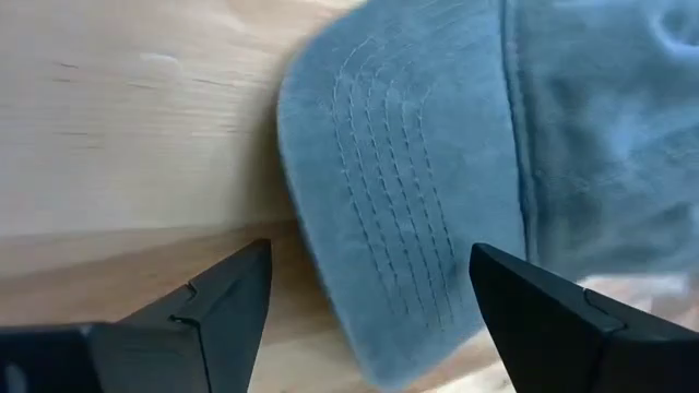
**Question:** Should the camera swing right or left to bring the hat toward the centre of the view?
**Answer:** Right

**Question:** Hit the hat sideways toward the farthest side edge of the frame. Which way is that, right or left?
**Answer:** Left

